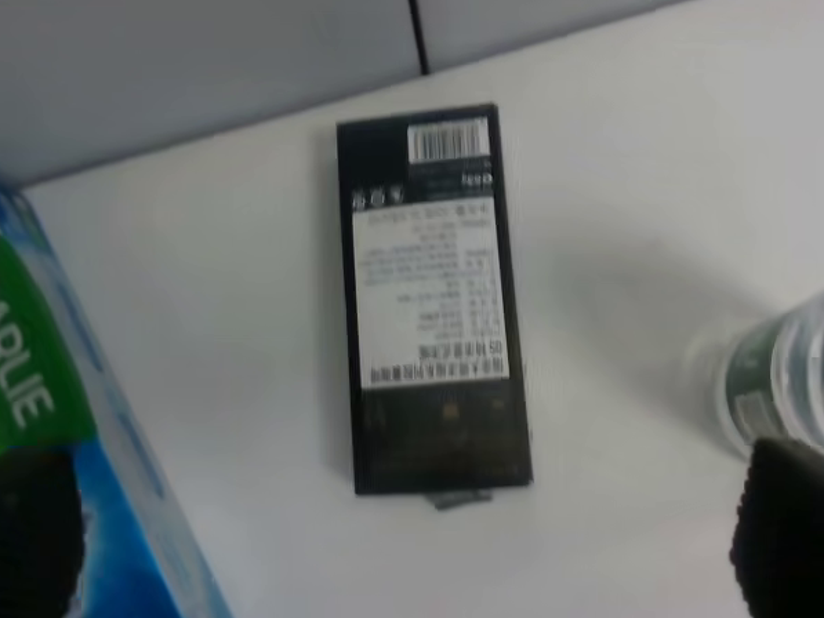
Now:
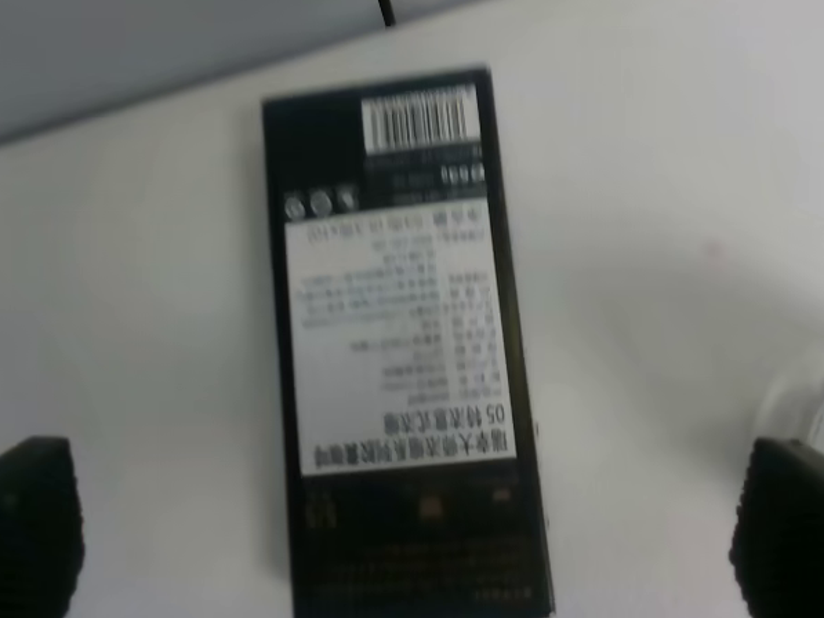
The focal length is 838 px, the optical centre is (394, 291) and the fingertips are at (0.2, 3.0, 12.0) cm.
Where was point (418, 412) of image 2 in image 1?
[442, 344]
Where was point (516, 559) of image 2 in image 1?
[508, 447]
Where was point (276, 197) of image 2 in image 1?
[346, 194]
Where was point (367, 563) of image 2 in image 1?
[406, 449]
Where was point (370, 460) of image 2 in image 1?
[409, 377]
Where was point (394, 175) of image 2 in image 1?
[429, 179]
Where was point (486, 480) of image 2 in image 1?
[488, 393]
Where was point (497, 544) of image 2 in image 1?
[495, 436]
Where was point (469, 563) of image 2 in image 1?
[476, 449]
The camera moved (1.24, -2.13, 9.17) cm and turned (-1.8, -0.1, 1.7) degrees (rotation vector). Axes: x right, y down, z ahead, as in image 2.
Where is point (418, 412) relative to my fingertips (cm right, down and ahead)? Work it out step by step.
Same point in image 1: (442, 344)
Lens distortion: small
Corrected for the turn = (442, 344) rotated by (1.8, 0.1, -1.7) degrees = (445, 316)
Shift in y = 316 - 412 = -96 px
Pixels from centre = 316 - 291 = 25 px
Depth = (focal length * move down - pixels from centre * move ahead) / shift = (838 * (-2.13) - 25 * 9.17) / (-96) = (-1784.94 - 229.25) / (-96) = -2014.19 / (-96) = 21.0 cm
Right of the camera = (x - centre x) * depth / focal length = (418 - 394) * 21.0 / 838 = 0.6 cm
Down from the camera = (y - centre y) * depth / focal length = (412 - 291) * 21.0 / 838 = 3.0 cm
From the fingertips = (right, down, depth) - fingertips = (0.6, 3.0, 21.0) - (0.2, 3.0, 12.0) = (0.4, 0.0, 9.0) cm
Between the fingers? no
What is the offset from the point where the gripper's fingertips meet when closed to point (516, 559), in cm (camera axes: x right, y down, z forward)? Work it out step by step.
Same point in image 1: (508, 447)
Lens distortion: small
Corrected for the turn = (508, 447) rotated by (1.8, 0.1, -1.7) degrees = (513, 417)
Shift in y = 417 - 559 = -142 px
Pixels from centre = 417 - 291 = 126 px
Depth = (focal length * move down - pixels from centre * move ahead) / shift = (838 * (-2.13) - 126 * 9.17) / (-142) = (-1784.94 - 1155.42) / (-142) = -2940.36 / (-142) = 20.7 cm
Right of the camera = (x - centre x) * depth / focal length = (516 - 394) * 20.7 / 838 = 3.0 cm
Down from the camera = (y - centre y) * depth / focal length = (559 - 291) * 20.7 / 838 = 6.6 cm
From the fingertips = (right, down, depth) - fingertips = (3.0, 6.6, 20.7) - (0.2, 3.0, 12.0) = (2.8, 3.6, 8.7) cm
Between the fingers? no
